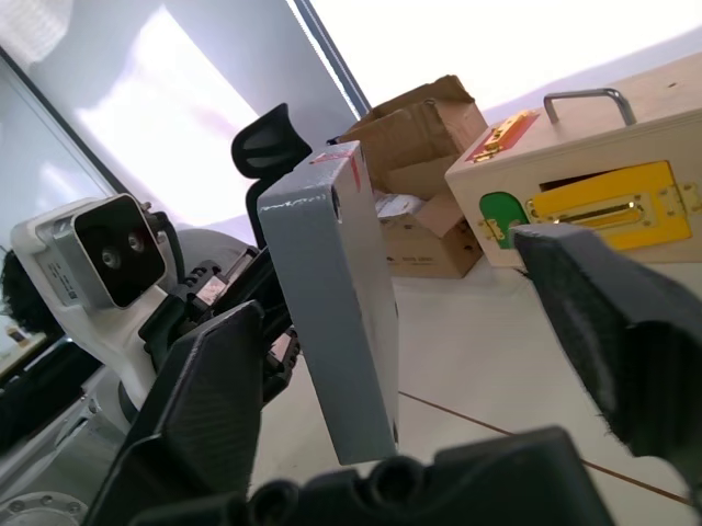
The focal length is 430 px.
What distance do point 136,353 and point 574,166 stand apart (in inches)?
13.73

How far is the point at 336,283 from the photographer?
0.093 meters

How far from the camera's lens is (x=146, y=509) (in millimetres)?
69

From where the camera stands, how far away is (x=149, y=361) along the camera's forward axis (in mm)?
164

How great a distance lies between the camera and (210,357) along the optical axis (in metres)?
0.081

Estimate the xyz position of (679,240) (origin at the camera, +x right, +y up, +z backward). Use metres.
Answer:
(0.254, 0.015, -0.328)

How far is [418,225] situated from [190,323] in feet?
1.268

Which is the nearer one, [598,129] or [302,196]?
[302,196]

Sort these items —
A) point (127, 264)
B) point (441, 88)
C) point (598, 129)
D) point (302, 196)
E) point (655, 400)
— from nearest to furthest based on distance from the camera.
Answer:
1. point (655, 400)
2. point (302, 196)
3. point (127, 264)
4. point (598, 129)
5. point (441, 88)

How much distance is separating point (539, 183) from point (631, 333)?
355 millimetres

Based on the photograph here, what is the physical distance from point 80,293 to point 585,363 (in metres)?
0.158

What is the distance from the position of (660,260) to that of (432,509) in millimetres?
382

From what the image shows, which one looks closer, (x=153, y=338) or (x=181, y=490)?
(x=181, y=490)

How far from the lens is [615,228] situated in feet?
1.160

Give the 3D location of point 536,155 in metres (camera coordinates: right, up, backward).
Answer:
(0.163, 0.092, -0.374)

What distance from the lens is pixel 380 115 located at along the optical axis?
0.737m

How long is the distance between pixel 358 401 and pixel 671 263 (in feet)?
1.156

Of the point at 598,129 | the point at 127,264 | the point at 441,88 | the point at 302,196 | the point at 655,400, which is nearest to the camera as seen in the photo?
the point at 655,400

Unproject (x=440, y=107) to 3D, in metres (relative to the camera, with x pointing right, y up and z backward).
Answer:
(0.125, 0.212, -0.596)

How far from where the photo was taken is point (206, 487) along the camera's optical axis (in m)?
0.076

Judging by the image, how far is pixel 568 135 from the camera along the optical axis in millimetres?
363

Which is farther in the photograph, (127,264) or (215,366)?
(127,264)

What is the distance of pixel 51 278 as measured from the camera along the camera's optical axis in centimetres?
15.3
